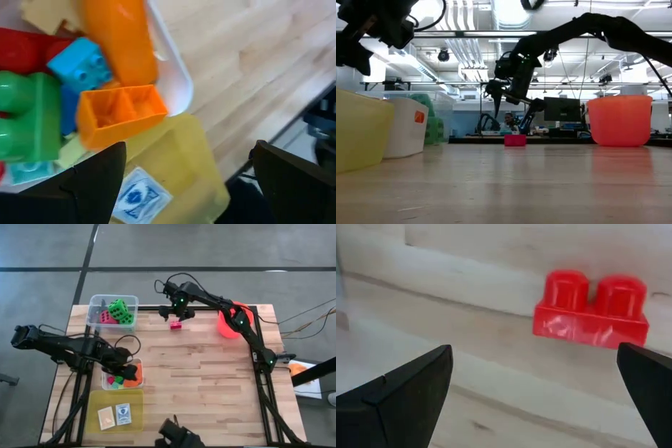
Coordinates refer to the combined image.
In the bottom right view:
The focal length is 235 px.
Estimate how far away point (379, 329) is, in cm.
24.3
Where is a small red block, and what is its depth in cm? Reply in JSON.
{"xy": [591, 312], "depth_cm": 14.0}
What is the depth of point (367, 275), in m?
0.22
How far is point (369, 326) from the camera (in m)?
0.25
